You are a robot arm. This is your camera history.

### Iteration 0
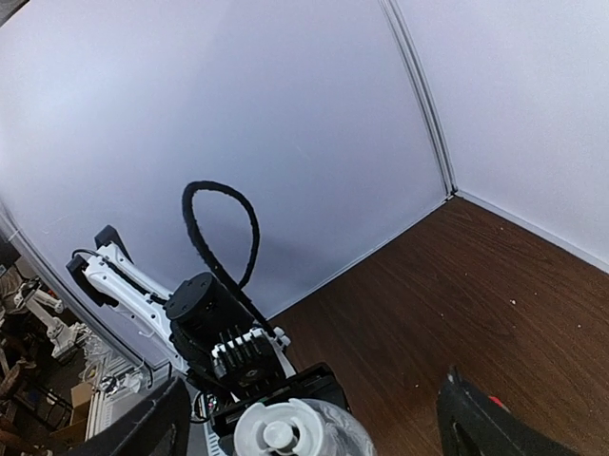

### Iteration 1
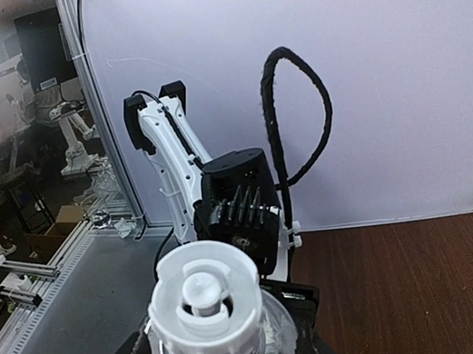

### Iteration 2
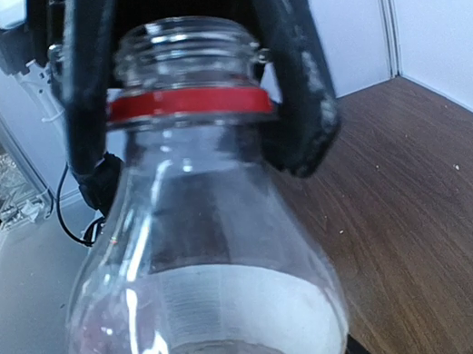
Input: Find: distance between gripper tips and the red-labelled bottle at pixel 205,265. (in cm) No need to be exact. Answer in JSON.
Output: {"result_cm": 5}

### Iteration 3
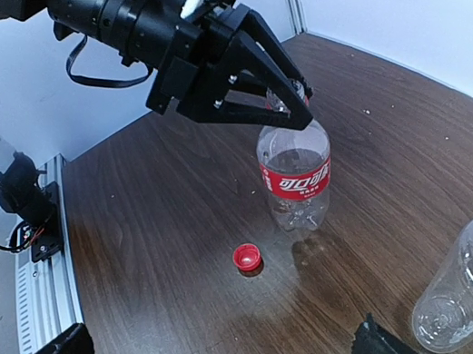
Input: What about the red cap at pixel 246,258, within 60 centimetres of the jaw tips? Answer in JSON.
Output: {"result": true}
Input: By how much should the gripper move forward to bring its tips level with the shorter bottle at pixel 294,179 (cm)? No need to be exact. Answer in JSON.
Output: {"result_cm": 16}
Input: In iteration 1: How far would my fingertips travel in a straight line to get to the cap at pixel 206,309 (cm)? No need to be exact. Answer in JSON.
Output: {"result_cm": 3}
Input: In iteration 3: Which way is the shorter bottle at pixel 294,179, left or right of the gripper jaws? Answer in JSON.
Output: {"result": "right"}
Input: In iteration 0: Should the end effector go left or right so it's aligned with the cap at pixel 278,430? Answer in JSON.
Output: {"result": "left"}
